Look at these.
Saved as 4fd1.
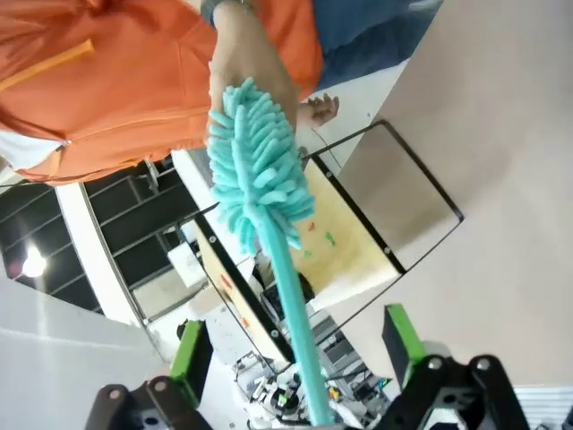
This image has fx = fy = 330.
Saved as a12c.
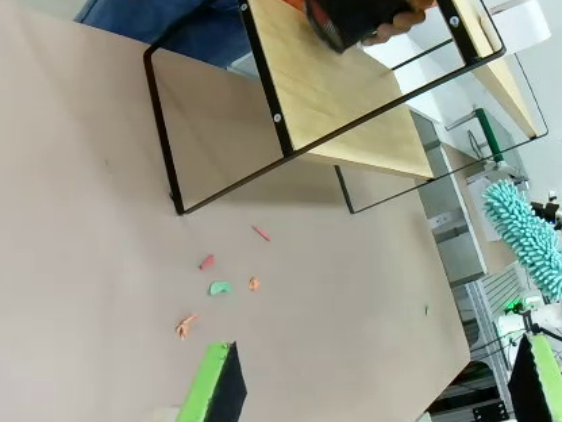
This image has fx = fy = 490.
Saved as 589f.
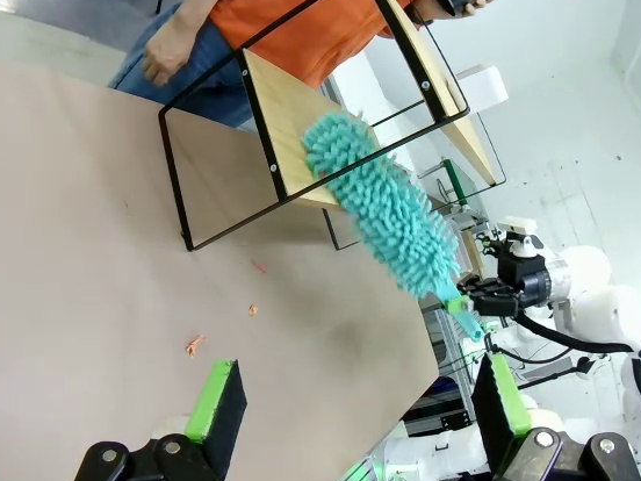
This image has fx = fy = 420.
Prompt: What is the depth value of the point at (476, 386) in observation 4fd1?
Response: ~3.4 inches

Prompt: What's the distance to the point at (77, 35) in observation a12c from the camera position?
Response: ~20.9 inches

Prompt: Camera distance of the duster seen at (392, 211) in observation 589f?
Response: ~19.3 inches

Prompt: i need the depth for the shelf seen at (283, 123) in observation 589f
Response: ~17.8 inches

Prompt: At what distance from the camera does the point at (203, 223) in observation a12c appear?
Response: ~23.4 inches

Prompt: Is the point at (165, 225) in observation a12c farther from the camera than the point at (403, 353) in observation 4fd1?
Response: yep

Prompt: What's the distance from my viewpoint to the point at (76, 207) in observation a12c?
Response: ~17.6 inches

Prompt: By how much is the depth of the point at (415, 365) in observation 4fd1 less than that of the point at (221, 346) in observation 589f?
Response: 16.7 inches

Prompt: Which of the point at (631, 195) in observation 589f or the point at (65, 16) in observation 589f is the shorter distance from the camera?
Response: the point at (65, 16) in observation 589f

